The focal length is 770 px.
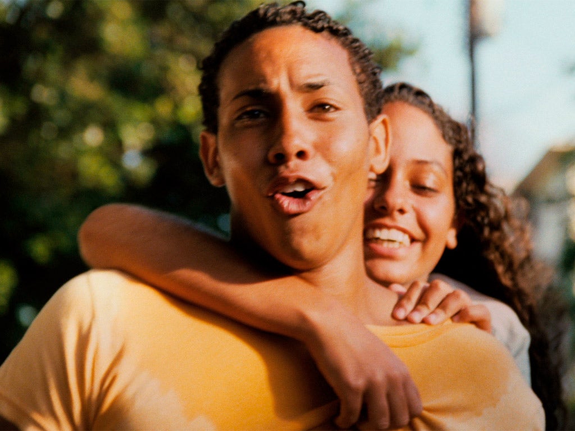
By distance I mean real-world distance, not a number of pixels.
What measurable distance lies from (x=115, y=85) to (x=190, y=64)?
1374 mm

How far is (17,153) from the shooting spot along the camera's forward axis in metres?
8.11

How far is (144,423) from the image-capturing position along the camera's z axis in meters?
1.86

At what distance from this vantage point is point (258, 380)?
6.64 ft

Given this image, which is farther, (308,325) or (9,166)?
(9,166)

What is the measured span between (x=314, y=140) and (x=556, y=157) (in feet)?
14.1

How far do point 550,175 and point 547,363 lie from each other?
10.9 ft

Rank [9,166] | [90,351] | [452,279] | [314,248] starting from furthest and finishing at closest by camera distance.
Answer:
1. [9,166]
2. [452,279]
3. [314,248]
4. [90,351]

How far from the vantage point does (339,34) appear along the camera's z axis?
251cm

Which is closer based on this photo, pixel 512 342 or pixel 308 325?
pixel 308 325

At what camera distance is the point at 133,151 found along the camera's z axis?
9117 mm

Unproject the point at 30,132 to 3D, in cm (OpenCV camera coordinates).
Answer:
(-272, -88, 812)

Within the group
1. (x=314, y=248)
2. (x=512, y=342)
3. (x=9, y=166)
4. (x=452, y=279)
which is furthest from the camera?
(x=9, y=166)

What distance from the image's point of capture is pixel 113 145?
8.67 meters

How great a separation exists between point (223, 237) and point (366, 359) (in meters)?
0.66

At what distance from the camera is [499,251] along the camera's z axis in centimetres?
380

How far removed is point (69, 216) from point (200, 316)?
666cm

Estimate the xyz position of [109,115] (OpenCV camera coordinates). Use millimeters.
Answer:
(-1975, -1111, 8508)

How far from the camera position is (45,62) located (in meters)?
8.18

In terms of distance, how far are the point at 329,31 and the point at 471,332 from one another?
1.08 metres

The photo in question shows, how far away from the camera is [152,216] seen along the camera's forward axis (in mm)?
2379

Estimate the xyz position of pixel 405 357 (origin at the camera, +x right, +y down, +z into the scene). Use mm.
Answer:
(345, 417, 2252)

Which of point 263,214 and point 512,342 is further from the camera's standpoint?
point 512,342
